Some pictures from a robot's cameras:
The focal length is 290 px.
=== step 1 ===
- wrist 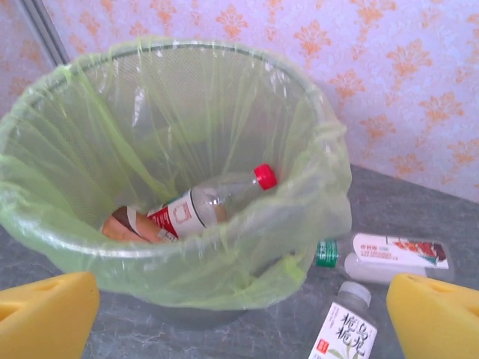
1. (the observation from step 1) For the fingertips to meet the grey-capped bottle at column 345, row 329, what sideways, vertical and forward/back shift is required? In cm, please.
12 to the right; 24 down; 16 forward
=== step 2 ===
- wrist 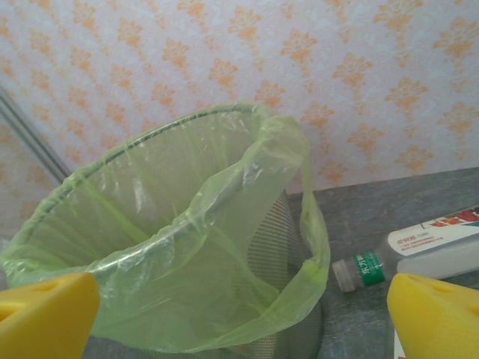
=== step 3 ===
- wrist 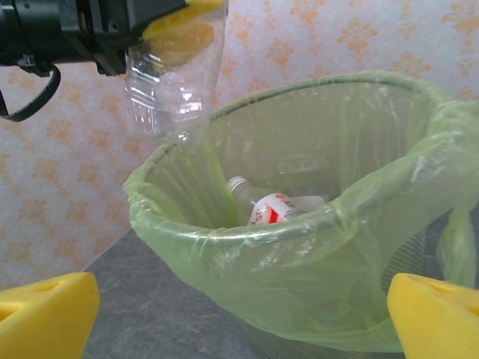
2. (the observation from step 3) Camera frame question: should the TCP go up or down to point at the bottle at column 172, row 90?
up
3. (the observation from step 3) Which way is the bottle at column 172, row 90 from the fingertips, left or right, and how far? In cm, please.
5 to the left
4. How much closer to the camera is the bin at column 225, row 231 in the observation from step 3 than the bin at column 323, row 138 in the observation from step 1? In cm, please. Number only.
5
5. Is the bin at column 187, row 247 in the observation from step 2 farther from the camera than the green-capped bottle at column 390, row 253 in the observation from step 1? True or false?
False.
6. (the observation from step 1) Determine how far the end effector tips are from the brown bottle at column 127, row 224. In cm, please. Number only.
27
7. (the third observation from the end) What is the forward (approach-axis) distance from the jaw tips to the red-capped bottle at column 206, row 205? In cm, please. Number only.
24
